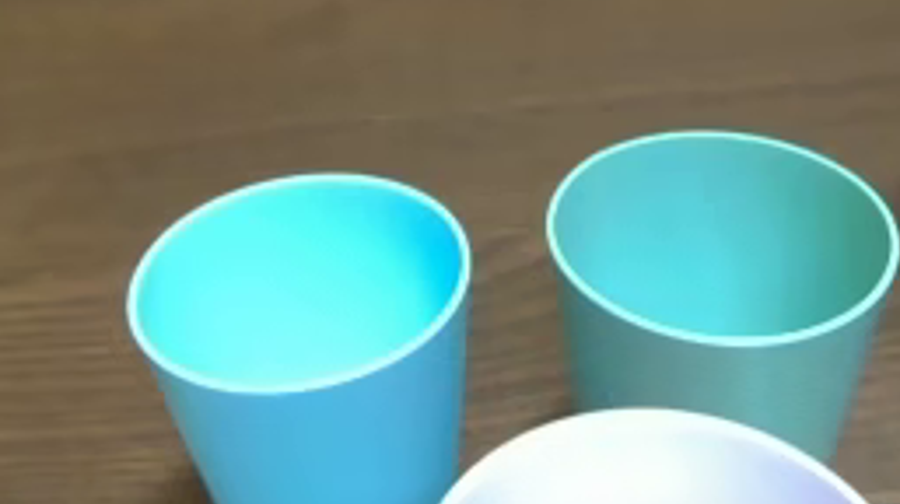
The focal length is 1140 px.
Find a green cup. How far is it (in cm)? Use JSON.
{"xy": [726, 246], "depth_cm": 29.4}
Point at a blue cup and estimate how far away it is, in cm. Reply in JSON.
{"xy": [299, 285], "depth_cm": 29.0}
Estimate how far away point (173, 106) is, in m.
0.497
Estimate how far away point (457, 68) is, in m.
0.499
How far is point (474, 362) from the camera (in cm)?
34.3
